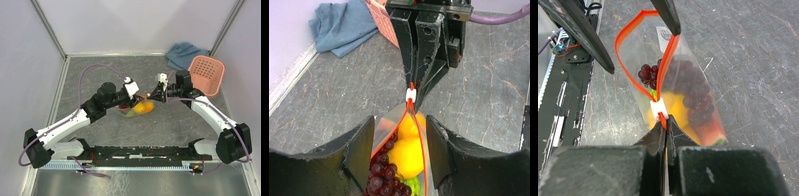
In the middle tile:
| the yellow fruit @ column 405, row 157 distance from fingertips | 15 cm |
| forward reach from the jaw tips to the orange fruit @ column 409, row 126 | 8 cm |
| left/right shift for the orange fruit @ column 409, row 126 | Right 2 cm |
